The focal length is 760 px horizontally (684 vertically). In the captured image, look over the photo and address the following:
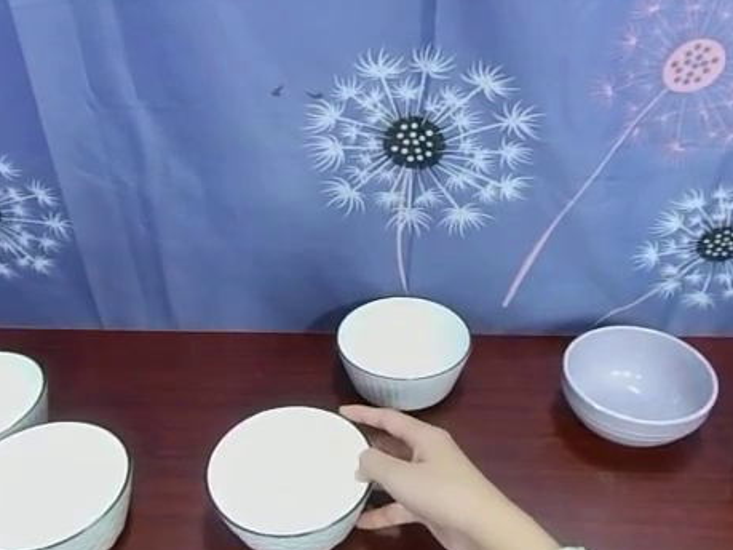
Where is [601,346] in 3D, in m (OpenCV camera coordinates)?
(0.188, 0.064, 0.608)

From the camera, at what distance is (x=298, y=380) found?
0.691 metres

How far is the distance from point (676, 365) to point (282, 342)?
35.8 centimetres

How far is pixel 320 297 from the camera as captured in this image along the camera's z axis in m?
0.694

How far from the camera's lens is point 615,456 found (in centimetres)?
59.5

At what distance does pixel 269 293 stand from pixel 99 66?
258 millimetres

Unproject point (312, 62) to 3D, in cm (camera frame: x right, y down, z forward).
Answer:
(-3.9, -16.9, 54.3)

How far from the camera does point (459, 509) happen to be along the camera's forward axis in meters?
0.445

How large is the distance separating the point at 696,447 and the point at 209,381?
16.52 inches

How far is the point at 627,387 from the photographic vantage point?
0.608m

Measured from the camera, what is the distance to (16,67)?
0.551 m

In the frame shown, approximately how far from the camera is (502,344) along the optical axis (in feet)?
2.357

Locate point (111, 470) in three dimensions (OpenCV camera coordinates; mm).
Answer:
(-172, 146, 514)

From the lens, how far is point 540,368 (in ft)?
2.221

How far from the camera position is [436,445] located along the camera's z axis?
49.6 centimetres

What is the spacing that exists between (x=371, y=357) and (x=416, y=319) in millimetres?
50
